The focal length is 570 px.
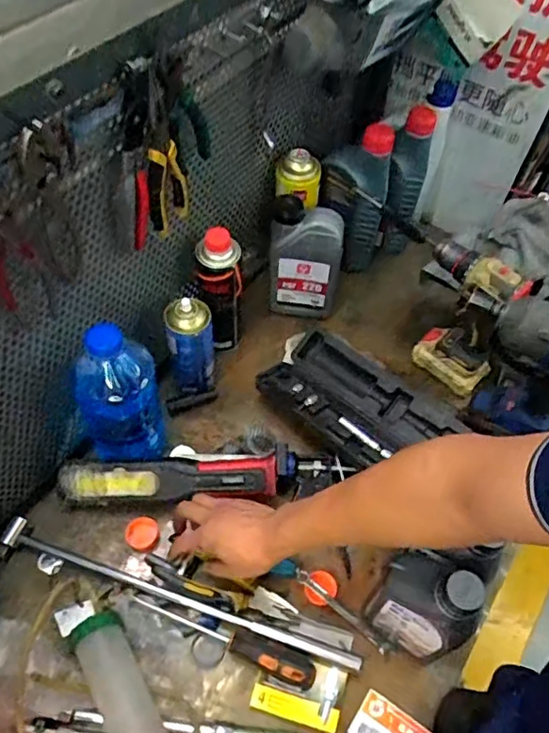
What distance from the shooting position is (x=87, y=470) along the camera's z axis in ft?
2.517

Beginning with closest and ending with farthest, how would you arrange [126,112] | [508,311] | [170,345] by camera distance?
[126,112], [508,311], [170,345]

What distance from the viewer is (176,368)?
85.8cm

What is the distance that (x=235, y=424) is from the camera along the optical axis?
88.0 centimetres

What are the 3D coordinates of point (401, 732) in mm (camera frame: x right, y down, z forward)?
(149, 429, 639)

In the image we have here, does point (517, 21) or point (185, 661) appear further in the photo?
point (517, 21)

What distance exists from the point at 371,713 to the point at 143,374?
489 millimetres

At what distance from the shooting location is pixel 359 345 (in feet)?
3.194

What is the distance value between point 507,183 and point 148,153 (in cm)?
68.9

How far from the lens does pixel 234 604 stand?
0.695m

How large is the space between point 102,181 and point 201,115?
0.170 m

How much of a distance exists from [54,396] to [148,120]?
35.2 cm

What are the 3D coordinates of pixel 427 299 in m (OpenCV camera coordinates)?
(0.282, -0.123, 1.033)

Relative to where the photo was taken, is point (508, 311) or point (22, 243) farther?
point (508, 311)

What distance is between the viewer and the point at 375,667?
2.240ft

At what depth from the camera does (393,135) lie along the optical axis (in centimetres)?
86.6

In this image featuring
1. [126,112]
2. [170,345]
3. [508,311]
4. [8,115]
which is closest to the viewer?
[8,115]

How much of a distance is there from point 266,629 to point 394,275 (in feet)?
2.097

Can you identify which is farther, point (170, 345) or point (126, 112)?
point (170, 345)

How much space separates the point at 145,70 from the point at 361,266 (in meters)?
0.554

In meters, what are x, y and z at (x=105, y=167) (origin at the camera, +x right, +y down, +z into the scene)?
(-0.172, -0.203, 0.595)

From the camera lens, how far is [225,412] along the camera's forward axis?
88.3cm

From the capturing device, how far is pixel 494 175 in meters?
1.016
